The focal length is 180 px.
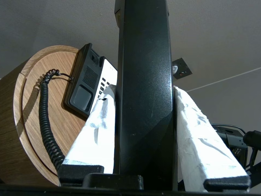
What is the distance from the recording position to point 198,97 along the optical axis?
3.416 ft

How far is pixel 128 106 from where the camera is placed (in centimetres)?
10.1

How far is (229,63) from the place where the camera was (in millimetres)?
830

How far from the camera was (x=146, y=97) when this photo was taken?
0.339ft

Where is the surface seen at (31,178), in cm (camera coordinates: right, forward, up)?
(-19.6, 34.4, -15.8)

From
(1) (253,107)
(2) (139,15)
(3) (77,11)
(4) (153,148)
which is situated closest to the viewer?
(4) (153,148)

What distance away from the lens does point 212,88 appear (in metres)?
1.002

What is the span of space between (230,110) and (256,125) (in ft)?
0.421

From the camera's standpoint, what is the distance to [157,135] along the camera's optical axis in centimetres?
9.8

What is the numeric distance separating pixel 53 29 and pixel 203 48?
1.866ft

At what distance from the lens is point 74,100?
0.434m

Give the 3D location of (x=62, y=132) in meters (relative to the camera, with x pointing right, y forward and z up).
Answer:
(-0.157, 0.407, -0.080)

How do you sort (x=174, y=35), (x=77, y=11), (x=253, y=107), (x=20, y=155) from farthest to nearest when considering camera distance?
(x=253, y=107) → (x=174, y=35) → (x=77, y=11) → (x=20, y=155)

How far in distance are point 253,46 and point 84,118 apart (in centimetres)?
72.8

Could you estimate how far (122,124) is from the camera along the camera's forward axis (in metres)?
0.097

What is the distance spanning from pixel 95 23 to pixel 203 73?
23.92 inches

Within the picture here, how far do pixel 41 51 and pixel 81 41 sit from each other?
0.204 metres

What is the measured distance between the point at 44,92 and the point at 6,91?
0.071 metres

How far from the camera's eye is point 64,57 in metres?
0.483

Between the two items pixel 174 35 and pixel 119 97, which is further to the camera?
pixel 174 35

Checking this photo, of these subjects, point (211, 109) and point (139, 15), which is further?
point (211, 109)

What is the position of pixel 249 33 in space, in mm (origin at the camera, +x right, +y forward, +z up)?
(440, 659, 238)

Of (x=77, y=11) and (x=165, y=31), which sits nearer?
(x=165, y=31)
